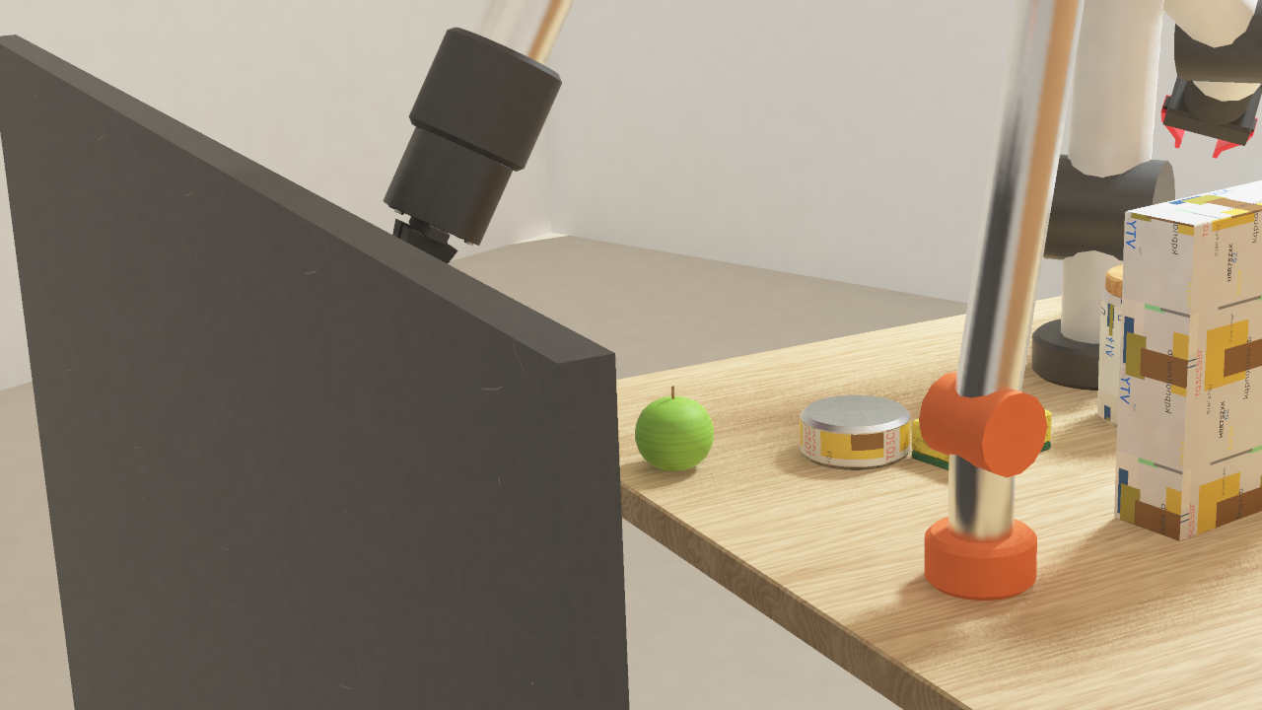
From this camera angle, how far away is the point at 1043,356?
1.699m

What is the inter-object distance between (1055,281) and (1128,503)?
3.977 meters

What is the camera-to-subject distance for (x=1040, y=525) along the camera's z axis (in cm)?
139.5

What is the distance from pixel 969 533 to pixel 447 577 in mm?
605

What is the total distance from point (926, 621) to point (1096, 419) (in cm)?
42.1

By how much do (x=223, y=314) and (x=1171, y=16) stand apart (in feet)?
3.383

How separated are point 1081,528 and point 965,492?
0.512 feet

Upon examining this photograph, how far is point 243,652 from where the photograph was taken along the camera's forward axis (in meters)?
1.056

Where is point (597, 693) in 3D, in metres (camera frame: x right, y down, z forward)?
(-0.011, 0.111, 0.656)

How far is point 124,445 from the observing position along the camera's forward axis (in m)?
1.249

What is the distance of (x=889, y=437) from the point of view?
1.508 meters

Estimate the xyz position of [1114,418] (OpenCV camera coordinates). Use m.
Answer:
(0.382, 0.050, 1.577)

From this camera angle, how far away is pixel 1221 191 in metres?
1.385

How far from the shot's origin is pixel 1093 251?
1665 mm

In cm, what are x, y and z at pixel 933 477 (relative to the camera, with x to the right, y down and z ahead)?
(22.6, 9.2, 149.2)

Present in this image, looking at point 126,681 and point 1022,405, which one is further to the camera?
point 126,681

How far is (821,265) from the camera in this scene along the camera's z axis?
227.45 inches

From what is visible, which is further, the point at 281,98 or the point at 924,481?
the point at 281,98

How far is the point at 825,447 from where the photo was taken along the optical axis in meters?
1.513

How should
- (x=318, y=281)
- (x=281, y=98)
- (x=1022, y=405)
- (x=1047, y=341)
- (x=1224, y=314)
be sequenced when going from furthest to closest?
1. (x=281, y=98)
2. (x=1047, y=341)
3. (x=1224, y=314)
4. (x=1022, y=405)
5. (x=318, y=281)

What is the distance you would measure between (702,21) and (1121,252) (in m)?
4.294

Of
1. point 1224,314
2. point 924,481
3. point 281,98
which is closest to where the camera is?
point 1224,314

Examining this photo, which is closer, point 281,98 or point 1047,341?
point 1047,341
